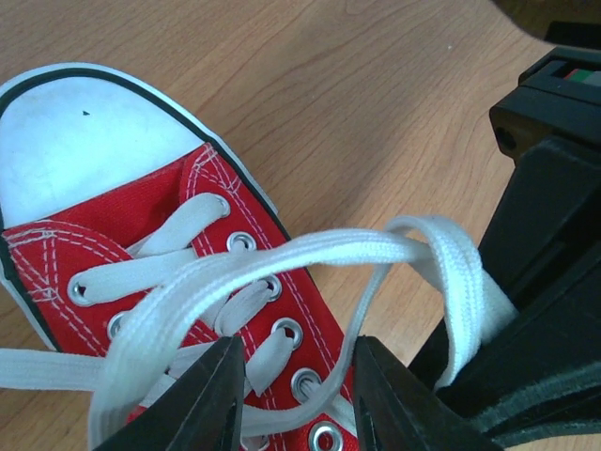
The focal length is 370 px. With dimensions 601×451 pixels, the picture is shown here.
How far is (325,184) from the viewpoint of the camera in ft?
0.631

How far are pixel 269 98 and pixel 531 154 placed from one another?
0.458 ft

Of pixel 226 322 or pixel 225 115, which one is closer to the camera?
pixel 226 322

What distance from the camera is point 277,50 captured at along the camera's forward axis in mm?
204

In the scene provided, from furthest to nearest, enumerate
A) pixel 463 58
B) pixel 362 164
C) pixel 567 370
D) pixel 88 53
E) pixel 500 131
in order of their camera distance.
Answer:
pixel 463 58 → pixel 362 164 → pixel 88 53 → pixel 500 131 → pixel 567 370

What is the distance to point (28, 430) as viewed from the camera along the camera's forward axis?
0.125 meters

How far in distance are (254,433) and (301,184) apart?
11.8 cm

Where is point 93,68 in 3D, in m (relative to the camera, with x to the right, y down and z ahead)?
(-0.067, -0.052, 0.119)

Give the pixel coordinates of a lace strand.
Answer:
(281,257)

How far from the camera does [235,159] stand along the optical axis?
0.471 ft

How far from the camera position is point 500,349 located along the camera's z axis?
0.074m

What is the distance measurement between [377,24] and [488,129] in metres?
0.104

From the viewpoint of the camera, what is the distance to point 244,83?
0.625 ft

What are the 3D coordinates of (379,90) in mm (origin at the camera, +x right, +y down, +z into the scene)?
(51, -84, 224)

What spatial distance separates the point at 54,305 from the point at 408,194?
6.92 inches

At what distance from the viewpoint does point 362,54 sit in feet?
0.742

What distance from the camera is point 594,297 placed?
0.213 feet
